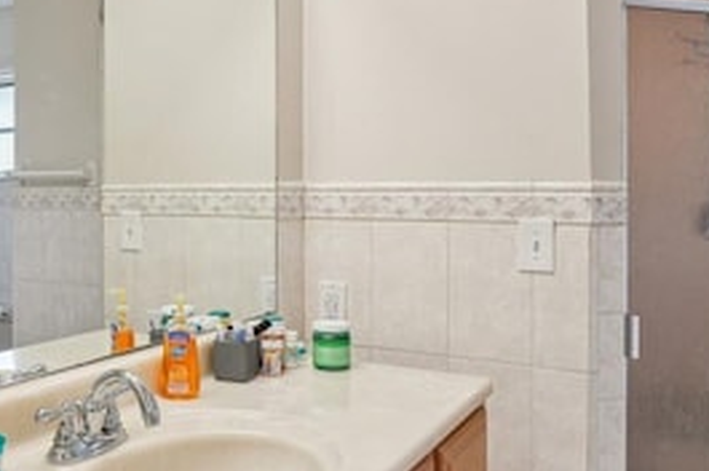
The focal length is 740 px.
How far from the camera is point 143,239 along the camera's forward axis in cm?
149

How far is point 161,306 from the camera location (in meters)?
1.54

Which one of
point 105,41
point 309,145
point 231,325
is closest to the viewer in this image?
point 105,41

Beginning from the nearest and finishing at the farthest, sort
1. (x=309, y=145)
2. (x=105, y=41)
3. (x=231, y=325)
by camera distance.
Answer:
(x=105, y=41)
(x=231, y=325)
(x=309, y=145)

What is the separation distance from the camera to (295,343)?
5.48 feet

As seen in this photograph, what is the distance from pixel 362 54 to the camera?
1847mm

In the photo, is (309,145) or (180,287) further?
(309,145)

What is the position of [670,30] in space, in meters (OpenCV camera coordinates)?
(0.75, -0.50, 1.89)

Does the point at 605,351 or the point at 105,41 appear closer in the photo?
the point at 105,41

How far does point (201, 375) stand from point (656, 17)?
1363 millimetres

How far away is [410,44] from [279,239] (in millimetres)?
569

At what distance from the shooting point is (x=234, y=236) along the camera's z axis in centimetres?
171

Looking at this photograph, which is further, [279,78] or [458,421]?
[279,78]

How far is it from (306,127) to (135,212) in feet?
2.00

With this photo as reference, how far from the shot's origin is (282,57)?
182 cm

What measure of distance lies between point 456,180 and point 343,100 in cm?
35

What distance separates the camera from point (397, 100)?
181 cm

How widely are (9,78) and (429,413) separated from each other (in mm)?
917

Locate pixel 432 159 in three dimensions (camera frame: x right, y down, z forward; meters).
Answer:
(0.17, -0.18, 1.79)

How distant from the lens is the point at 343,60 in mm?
1867

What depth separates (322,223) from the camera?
192 cm

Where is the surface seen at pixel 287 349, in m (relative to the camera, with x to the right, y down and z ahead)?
(-0.15, 0.24, 1.61)

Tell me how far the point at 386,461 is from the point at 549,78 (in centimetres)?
95
